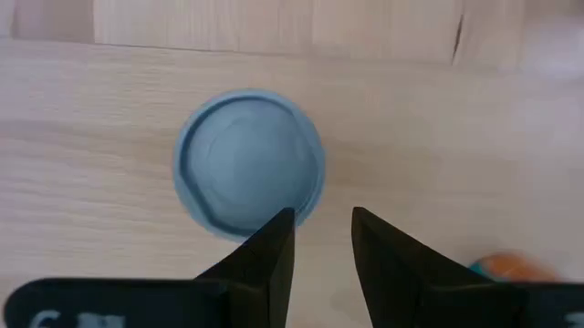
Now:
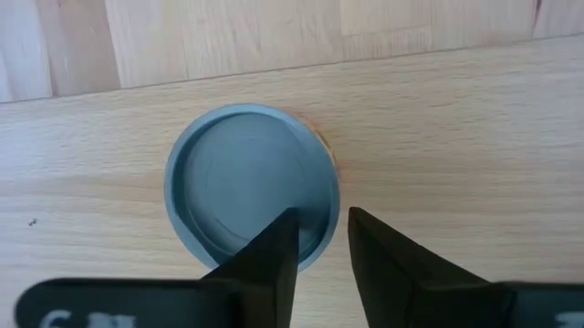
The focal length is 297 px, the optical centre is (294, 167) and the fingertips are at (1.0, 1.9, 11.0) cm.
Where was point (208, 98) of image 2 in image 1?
[193, 68]
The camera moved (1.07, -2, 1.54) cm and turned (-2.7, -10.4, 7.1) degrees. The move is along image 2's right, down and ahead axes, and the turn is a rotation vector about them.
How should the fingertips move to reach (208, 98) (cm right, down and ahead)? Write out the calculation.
In image 1: (193, 68)
Lens distortion: small
Corrected for the turn = (193, 68) rotated by (2.7, 10.4, -7.1) degrees = (237, 67)
Shift in y = 67 - 98 = -31 px
Pixels from centre = 67 - 167 = -100 px
Depth = (focal length · move down - pixels from centre · move ahead) / shift = (297 · (-2) - (-100) · 1.54) / (-31) = (-594 - (-154)) / (-31) = -440 / (-31) = 14.2 cm
Right of the camera = (x - centre x) · depth / focal length = (208 - 294) · 14.2 / 297 = -4.1 cm
Down from the camera = (y - centre y) · depth / focal length = (98 - 167) · 14.2 / 297 = -3.3 cm
From the fingertips = (right, down, depth) - fingertips = (-4.1, -3.3, 14.2) - (1.0, 1.9, 11.0) = (-5.1, -5.2, 3.2) cm
Between the fingers? no
